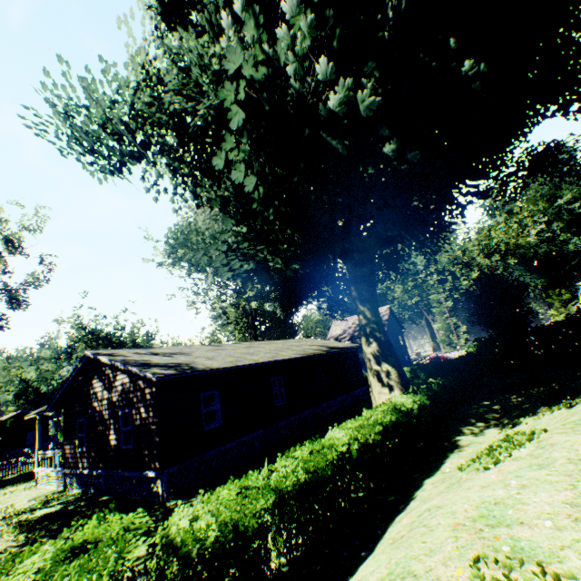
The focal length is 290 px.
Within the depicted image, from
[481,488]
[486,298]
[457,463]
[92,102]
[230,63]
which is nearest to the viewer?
[481,488]

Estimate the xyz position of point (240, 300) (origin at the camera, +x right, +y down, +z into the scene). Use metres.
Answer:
(-5.96, 1.13, 34.38)

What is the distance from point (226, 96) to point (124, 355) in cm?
1269

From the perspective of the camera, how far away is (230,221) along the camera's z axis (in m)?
15.8

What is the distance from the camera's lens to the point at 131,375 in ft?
42.8

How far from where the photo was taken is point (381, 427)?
8.48 metres

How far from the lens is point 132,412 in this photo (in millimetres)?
12664

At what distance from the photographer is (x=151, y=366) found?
1228 centimetres

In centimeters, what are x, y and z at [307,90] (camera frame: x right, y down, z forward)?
(45, -532, 773)

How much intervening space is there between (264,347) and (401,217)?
13.3 metres

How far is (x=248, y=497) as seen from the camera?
497 centimetres

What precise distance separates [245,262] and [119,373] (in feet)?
26.1

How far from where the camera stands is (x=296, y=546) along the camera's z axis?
5156 millimetres

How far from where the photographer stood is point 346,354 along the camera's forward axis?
2595 centimetres

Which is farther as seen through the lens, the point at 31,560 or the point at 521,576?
the point at 31,560

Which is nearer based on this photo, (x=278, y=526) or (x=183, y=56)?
(x=278, y=526)

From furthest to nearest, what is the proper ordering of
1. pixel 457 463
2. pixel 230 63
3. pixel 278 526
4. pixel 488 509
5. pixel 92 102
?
pixel 92 102 > pixel 457 463 > pixel 230 63 > pixel 278 526 > pixel 488 509

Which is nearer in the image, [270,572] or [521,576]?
[521,576]

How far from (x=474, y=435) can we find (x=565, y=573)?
31.3 feet

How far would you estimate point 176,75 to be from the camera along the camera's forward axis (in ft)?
31.1

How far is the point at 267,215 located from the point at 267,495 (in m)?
8.81

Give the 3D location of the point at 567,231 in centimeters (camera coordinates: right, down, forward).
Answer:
(6223, -1314, 6519)

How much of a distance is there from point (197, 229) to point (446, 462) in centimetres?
1580
